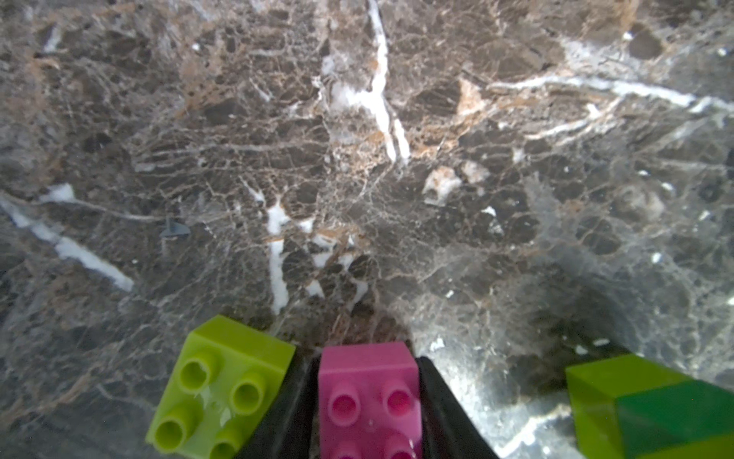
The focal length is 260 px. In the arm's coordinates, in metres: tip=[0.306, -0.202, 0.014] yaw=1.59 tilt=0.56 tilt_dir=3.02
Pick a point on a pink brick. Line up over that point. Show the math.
Pink brick: pixel (369, 397)
Where the gripper would land: (360, 368)
Error right in the image ≈ 0.001 m
Error up in the image ≈ 0.000 m
Image right, in the arm's axes = (cos(yaw), sin(yaw)) = (cos(1.59), sin(1.59)) = (-0.019, 1.000)
Image up, in the arm's axes = (-sin(yaw), cos(yaw)) = (-1.000, -0.019)
Move = error right · image right + error up · image up = 0.001 · (-0.019, 1.000) + 0.000 · (-1.000, -0.019) = (0.000, 0.001) m
Goal = tip + move = (0.306, -0.202) + (0.000, 0.001) = (0.306, -0.201) m
Distance to move = √(0.000² + 0.001²) = 0.001 m
Lined up before the move (within 0.02 m)? 0.001 < 0.02, so yes
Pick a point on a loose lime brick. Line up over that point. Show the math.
Loose lime brick: pixel (218, 389)
Where the gripper would land: (360, 368)
Error right in the image ≈ -0.043 m
Error up in the image ≈ 0.003 m
Image right, in the arm's axes = (cos(yaw), sin(yaw)) = (cos(1.59), sin(1.59)) = (-0.019, 1.000)
Image up, in the arm's axes = (-sin(yaw), cos(yaw)) = (-1.000, -0.019)
Move = error right · image right + error up · image up = -0.043 · (-0.019, 1.000) + 0.003 · (-1.000, -0.019) = (-0.002, -0.043) m
Goal = tip + move = (0.306, -0.202) + (-0.002, -0.043) = (0.304, -0.245) m
Distance to move = √((-0.002)² + (-0.043)²) = 0.043 m
Lined up before the move (within 0.02 m)? 0.043 ≥ 0.02, so no
